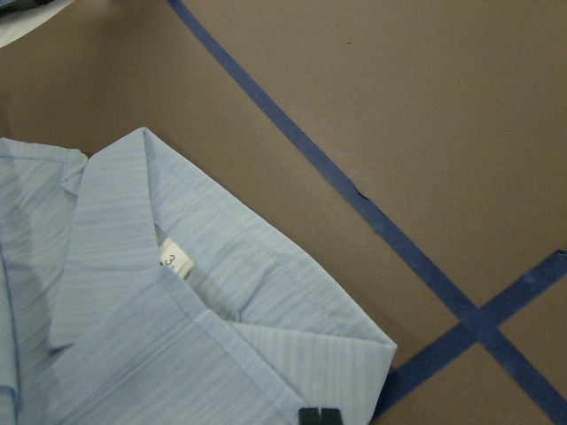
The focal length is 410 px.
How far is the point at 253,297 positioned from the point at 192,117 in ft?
0.449

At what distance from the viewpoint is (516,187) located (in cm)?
20.2

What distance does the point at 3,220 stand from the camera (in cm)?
25.3

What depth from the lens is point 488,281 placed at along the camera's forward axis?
0.593 feet

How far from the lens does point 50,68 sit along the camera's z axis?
33.0 cm

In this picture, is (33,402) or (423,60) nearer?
(33,402)

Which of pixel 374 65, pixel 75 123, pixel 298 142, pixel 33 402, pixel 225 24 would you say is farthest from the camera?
pixel 225 24

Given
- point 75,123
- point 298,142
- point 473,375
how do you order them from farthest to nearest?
point 75,123 → point 298,142 → point 473,375

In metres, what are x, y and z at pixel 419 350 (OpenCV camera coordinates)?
(0.056, 0.058, 0.171)

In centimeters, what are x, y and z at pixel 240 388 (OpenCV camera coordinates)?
(-1.9, 7.5, 17.3)

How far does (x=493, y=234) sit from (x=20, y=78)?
0.362m

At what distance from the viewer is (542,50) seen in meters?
0.247

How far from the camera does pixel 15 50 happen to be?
355 mm

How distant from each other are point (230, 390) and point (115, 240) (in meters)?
0.109

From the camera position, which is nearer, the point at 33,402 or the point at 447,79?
the point at 33,402

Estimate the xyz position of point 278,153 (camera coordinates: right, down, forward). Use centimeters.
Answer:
(-0.4, -3.4, 24.1)

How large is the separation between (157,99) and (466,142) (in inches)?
7.97

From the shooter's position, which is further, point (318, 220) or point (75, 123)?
point (75, 123)

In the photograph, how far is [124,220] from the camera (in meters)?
0.235

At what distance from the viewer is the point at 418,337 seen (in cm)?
17.4

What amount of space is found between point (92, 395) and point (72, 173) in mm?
142

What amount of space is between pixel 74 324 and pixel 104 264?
3.4cm

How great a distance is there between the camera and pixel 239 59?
0.292 m
